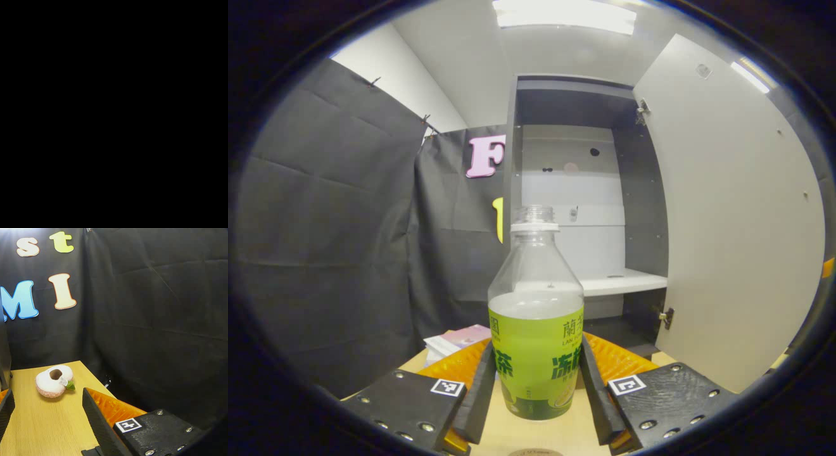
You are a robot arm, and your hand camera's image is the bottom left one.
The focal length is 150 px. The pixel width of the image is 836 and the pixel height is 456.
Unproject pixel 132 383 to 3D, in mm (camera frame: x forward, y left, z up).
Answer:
(868, -134, -285)

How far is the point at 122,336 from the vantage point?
2.912ft

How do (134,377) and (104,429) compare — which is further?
(134,377)

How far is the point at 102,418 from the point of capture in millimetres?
103

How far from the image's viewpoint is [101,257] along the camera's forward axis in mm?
870

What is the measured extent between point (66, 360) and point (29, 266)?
0.841m

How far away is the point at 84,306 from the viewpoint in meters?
1.003

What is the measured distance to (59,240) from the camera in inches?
33.08

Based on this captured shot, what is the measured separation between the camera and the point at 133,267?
74.0cm

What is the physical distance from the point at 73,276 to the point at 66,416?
0.997m

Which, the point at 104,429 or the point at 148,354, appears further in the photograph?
the point at 148,354

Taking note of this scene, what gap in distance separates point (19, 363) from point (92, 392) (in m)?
0.913

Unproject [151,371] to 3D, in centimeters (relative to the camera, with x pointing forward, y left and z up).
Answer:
(77.8, -22.4, -18.1)

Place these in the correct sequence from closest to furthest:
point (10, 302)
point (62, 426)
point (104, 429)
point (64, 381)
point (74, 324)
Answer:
point (104, 429) < point (62, 426) < point (64, 381) < point (10, 302) < point (74, 324)

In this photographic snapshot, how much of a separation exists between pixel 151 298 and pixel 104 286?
369 millimetres

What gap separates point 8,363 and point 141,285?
81.2 centimetres

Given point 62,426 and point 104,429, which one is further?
point 62,426

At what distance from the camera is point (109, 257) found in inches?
32.36

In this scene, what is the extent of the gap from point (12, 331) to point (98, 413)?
3.040 feet

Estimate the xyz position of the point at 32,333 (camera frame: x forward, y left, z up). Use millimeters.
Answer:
(839, 535, 58)

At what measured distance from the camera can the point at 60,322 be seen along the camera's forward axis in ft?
3.059

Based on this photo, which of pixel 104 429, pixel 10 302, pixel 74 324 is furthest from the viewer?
pixel 74 324

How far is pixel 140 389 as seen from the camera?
0.829 metres
